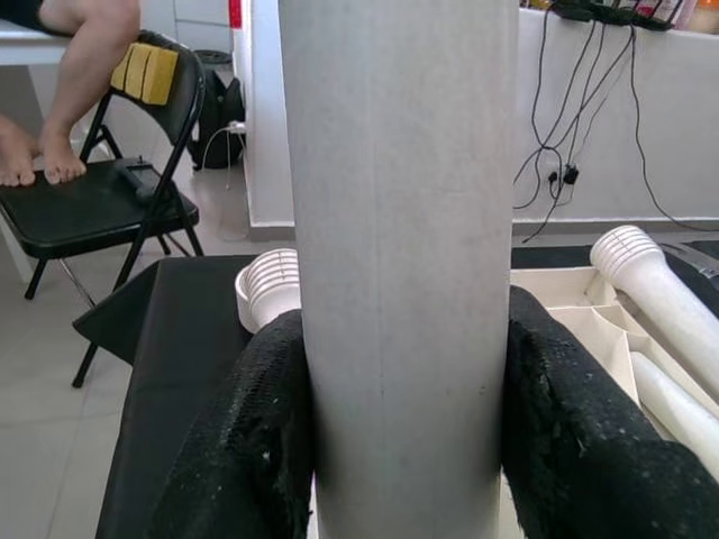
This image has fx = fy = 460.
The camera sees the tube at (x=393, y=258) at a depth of 6.2 cm.
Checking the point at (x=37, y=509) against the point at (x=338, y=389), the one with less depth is the point at (x=338, y=389).
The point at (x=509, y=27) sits 6.2 cm from the camera.
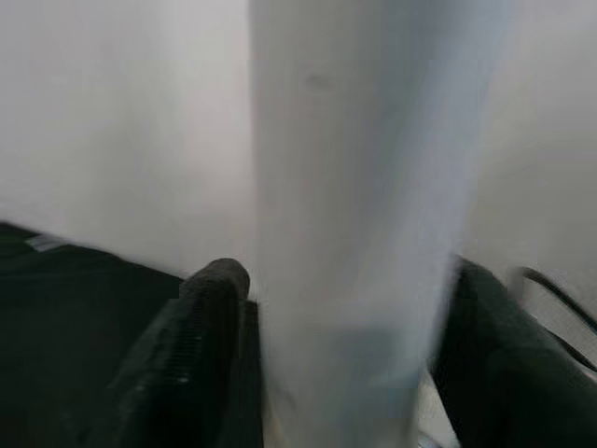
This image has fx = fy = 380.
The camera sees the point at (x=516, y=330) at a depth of 6.4 cm.
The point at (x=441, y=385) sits 7.3 cm from the camera.
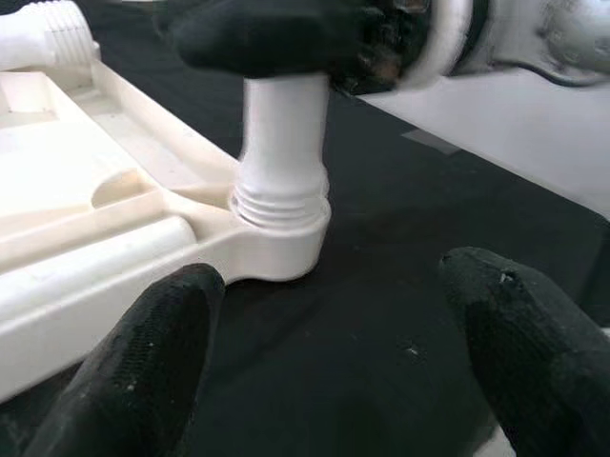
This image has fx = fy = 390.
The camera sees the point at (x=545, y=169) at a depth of 37.3 cm.
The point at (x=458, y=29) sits 16.4 cm from the camera.
